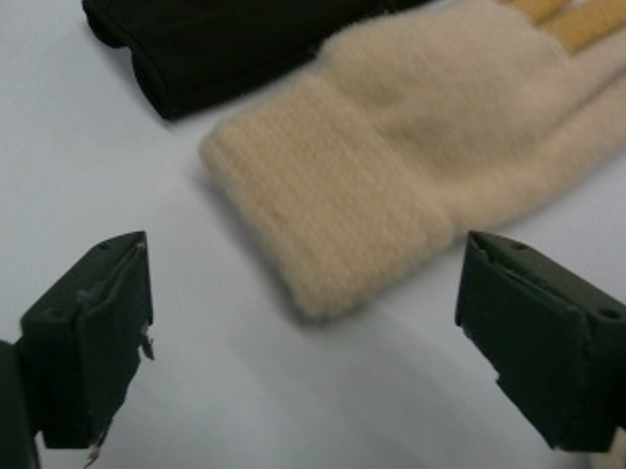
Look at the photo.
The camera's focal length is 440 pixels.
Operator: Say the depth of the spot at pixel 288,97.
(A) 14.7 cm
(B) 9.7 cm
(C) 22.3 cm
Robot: (A) 14.7 cm
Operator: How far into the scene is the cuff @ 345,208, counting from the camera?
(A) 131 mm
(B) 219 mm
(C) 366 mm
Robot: (A) 131 mm
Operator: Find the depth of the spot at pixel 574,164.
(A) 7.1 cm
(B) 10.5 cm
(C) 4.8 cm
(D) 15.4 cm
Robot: (D) 15.4 cm
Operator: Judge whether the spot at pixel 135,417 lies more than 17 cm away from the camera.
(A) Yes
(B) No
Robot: (B) No
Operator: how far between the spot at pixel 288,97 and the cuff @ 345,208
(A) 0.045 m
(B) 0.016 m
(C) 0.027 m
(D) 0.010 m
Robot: (A) 0.045 m
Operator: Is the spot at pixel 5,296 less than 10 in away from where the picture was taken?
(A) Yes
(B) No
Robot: (A) Yes
